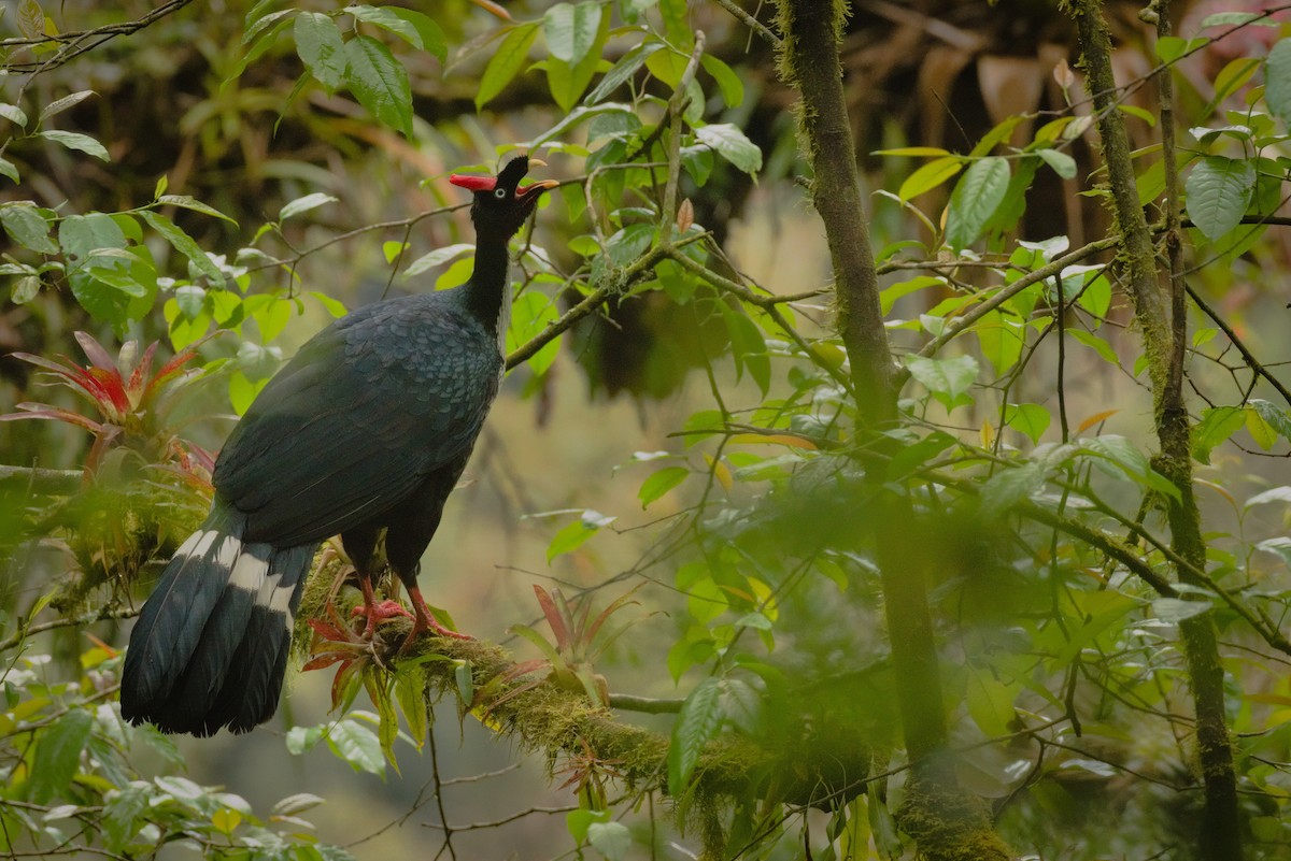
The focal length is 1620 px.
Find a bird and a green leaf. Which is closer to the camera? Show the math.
Bird: pixel (331, 479), depth ≈ 206.5 cm
Green leaf: pixel (692, 733), depth ≈ 156.1 cm
Depths: 156.1 < 206.5
Closer to the camera: green leaf
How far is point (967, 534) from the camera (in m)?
1.479
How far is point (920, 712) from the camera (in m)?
1.592
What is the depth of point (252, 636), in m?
1.933
